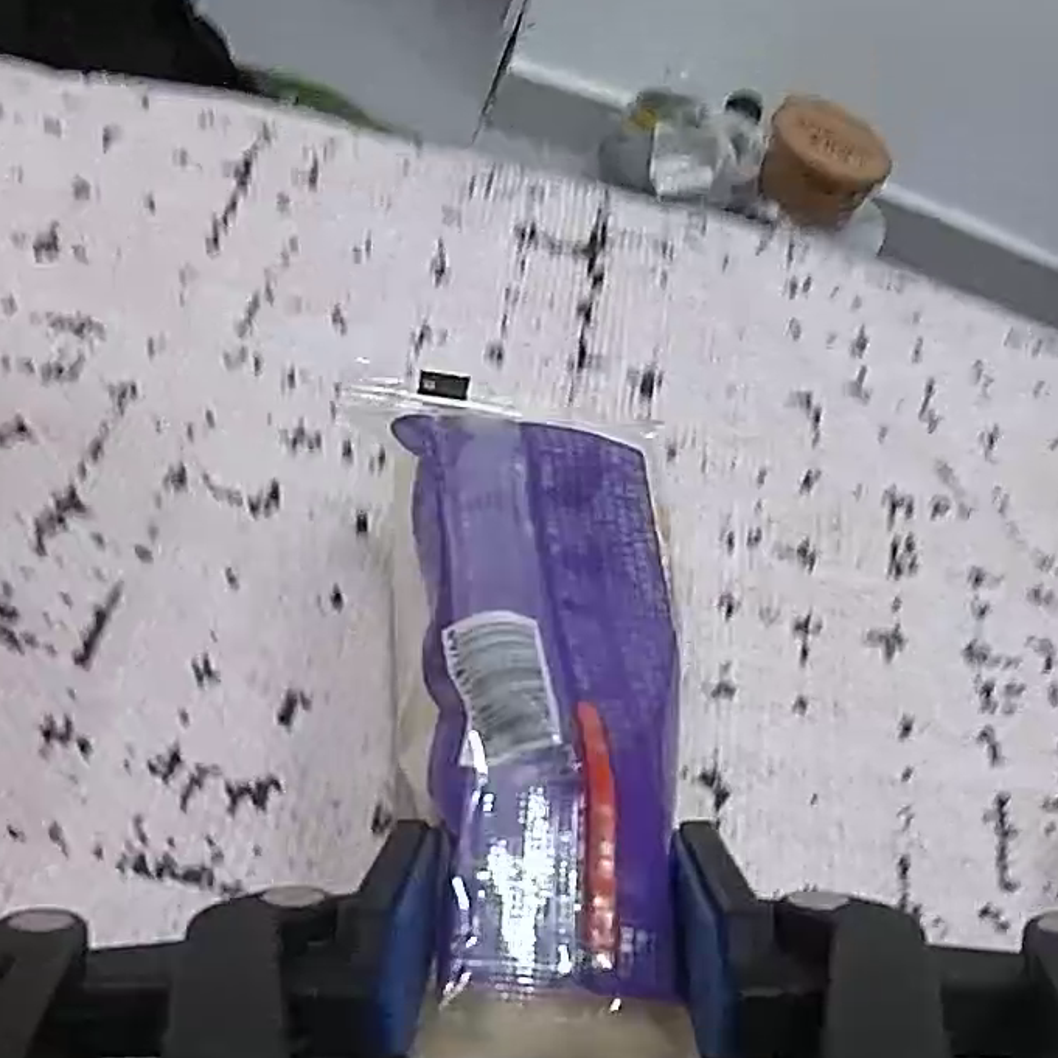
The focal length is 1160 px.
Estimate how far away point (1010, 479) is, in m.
0.30
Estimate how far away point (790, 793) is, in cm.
22.0
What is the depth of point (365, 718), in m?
0.21
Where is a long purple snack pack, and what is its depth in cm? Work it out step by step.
Position in the image: (550, 606)
Endpoints: (436, 715), (676, 693)
Size in the image = sqrt((676 - 436)^2 + (715 - 693)^2) = 241 px
Actual size ≈ 3.3 cm
Distance = focal length * actual size / size in the image = 1160 * 3.3 / 241 = 15.9 cm
